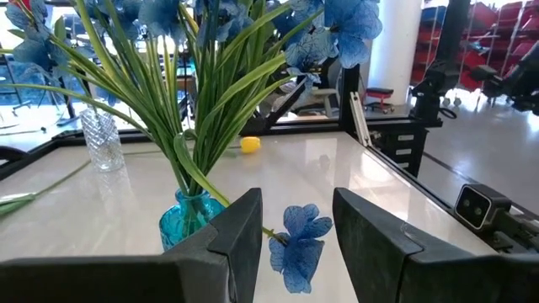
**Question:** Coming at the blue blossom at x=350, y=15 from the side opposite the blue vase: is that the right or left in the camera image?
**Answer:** right

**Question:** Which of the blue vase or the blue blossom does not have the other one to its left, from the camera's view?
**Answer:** the blue vase

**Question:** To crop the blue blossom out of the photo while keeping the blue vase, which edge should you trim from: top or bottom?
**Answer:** top

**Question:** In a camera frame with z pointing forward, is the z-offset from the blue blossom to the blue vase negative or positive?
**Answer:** positive

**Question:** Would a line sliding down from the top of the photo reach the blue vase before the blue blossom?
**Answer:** no

